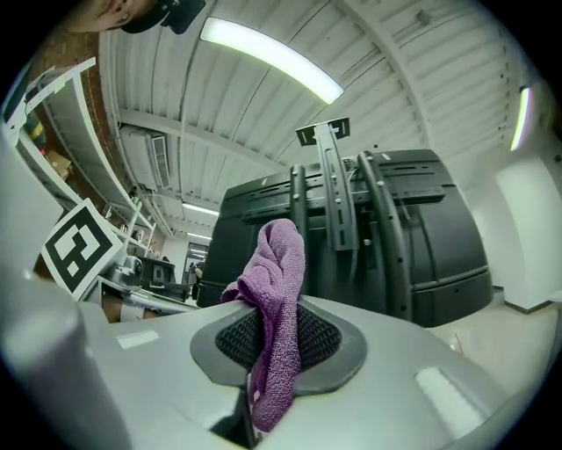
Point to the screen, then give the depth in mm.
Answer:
(386,228), 239 mm

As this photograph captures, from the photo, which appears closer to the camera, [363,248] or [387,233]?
[387,233]

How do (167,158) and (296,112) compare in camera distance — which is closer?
(296,112)

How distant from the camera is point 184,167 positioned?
201.6 centimetres

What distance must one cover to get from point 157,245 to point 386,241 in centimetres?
527.4

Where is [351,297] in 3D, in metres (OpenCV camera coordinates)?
(0.172, 0.172, 0.279)

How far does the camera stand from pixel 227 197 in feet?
2.440

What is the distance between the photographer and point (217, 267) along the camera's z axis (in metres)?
0.530

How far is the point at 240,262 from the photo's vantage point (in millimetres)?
490

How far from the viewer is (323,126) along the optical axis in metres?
0.492

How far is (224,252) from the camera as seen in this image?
1.794 ft

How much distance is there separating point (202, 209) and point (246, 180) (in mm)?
1237

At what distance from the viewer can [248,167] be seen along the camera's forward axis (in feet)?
6.943

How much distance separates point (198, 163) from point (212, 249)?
2140 millimetres

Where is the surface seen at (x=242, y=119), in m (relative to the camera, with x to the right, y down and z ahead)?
(-0.474, -1.324, 1.356)

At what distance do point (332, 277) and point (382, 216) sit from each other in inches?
7.27

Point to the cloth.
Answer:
(273, 300)

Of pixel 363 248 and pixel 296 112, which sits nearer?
pixel 363 248

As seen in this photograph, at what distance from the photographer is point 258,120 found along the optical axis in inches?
54.15
